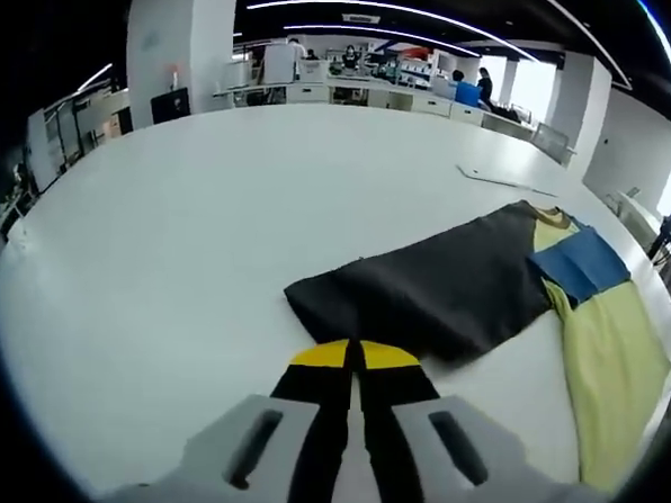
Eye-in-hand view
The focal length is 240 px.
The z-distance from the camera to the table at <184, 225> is 9.3 inches.
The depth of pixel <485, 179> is 14.1 inches.
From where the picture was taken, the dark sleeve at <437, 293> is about 6.7 inches away.
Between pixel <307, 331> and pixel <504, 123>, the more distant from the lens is pixel <504, 123>.
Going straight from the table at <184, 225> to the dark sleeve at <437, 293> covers 10.7 inches.
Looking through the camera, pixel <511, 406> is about 4.1 inches away.
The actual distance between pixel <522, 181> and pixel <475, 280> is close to 15.5 inches.
